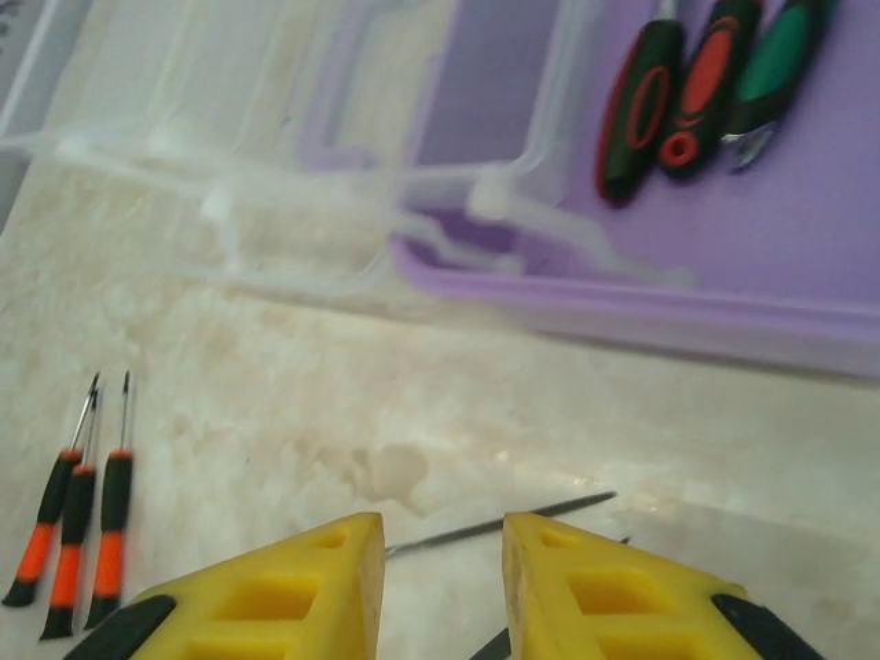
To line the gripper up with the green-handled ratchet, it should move 0.107 m to the right and 0.077 m up.
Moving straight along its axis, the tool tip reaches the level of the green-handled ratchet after 0.120 m.
